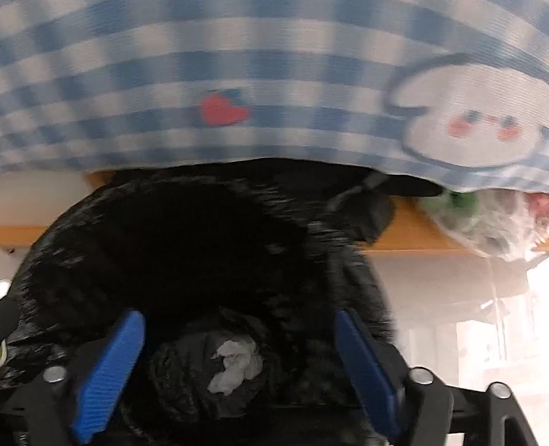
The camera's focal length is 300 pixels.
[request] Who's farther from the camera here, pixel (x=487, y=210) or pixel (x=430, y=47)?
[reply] Pixel (x=487, y=210).
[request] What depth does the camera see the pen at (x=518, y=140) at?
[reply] Not found.
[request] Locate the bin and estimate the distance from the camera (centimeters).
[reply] (x=185, y=229), 24.2cm
